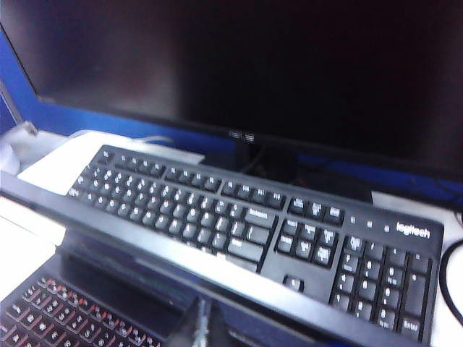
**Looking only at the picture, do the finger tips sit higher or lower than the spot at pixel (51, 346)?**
higher

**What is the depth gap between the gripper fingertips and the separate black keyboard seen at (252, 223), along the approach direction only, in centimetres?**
~21.7cm

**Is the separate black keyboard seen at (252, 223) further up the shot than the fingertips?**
yes

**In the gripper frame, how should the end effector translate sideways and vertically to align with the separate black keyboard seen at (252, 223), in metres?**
0.023m right and 0.155m down

